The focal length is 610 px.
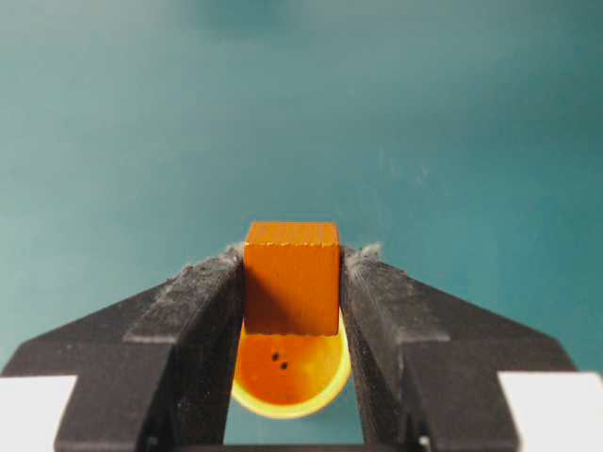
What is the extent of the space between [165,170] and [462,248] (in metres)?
0.179

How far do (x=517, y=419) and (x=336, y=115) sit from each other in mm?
317

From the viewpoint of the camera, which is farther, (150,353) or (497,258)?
(497,258)

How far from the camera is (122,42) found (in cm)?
38.8

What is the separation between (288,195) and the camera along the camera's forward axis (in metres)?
0.359

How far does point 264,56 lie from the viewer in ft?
1.281

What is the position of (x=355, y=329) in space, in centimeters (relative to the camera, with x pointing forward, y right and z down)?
(13.7, 1.3, 2.1)

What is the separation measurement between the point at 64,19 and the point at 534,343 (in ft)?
1.268

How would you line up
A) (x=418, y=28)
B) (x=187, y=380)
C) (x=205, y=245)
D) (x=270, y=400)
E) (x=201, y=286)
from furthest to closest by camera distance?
(x=418, y=28) > (x=205, y=245) > (x=270, y=400) > (x=201, y=286) > (x=187, y=380)

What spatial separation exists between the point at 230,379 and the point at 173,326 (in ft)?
0.131

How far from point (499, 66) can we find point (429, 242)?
0.441 ft

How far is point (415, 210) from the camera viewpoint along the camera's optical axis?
0.360m

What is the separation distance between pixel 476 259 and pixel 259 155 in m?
0.140

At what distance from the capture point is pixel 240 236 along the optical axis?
348 mm

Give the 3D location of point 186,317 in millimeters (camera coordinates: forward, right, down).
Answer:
(102, -19, 14)

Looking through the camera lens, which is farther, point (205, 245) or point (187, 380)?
point (205, 245)

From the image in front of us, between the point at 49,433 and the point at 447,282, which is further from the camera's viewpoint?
the point at 447,282

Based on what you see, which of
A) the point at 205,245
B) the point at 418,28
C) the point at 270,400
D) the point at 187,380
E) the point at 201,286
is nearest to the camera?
the point at 187,380

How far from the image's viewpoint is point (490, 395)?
0.255 feet

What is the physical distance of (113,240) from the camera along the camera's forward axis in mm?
343

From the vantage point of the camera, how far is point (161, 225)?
1.142 ft

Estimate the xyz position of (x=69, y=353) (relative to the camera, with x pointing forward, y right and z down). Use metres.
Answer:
(0.085, -0.032, 0.016)

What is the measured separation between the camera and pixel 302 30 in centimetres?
39.9
